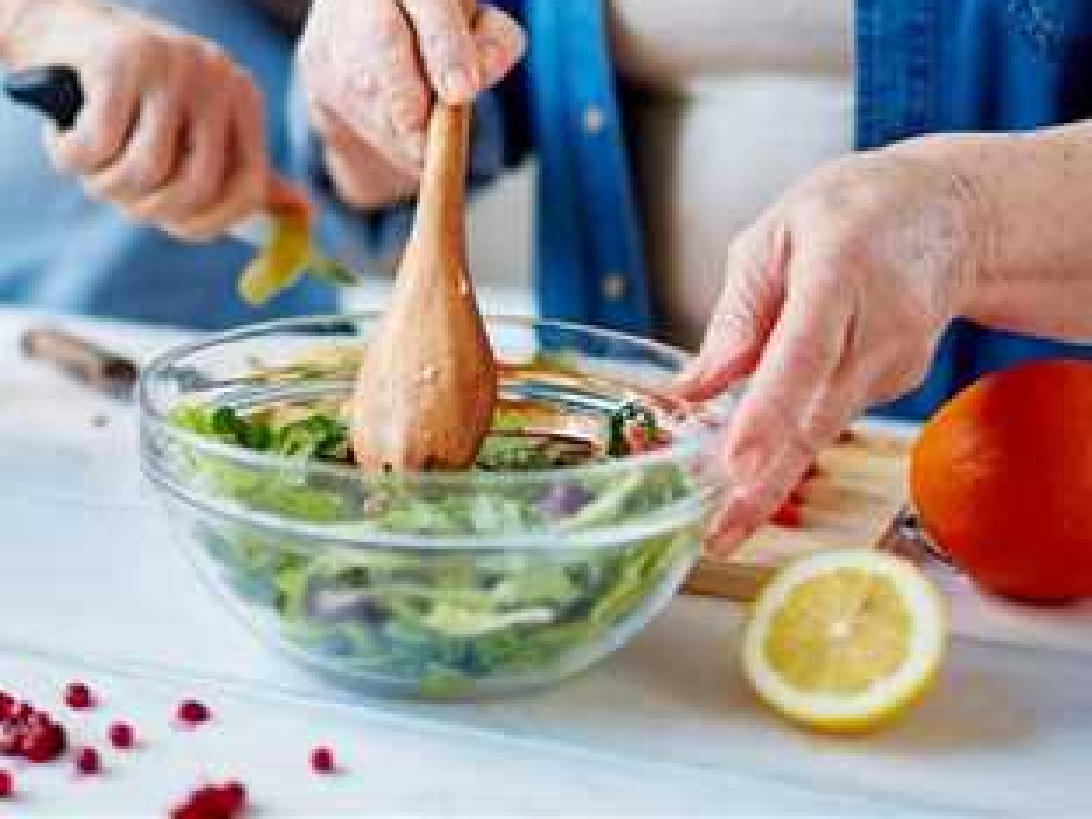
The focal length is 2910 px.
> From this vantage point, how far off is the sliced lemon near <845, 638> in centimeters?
~110.2 centimeters
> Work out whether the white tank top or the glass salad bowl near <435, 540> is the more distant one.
the white tank top
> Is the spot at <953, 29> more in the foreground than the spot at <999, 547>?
no
